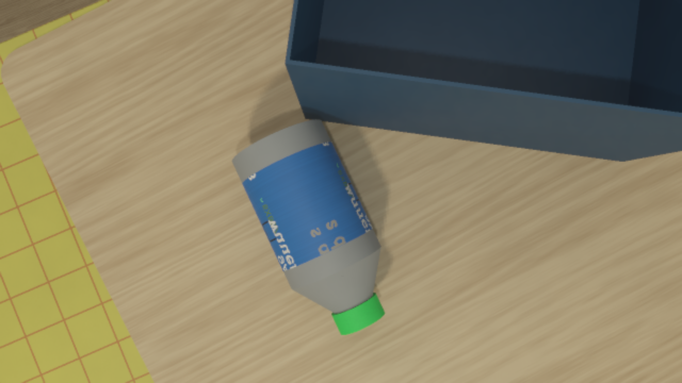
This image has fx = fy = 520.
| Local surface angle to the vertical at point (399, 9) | 90° |
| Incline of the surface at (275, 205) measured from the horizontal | 30° |
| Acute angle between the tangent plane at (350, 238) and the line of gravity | 60° |
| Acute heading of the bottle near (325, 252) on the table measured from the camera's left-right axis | 65° |
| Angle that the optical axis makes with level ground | 88° |
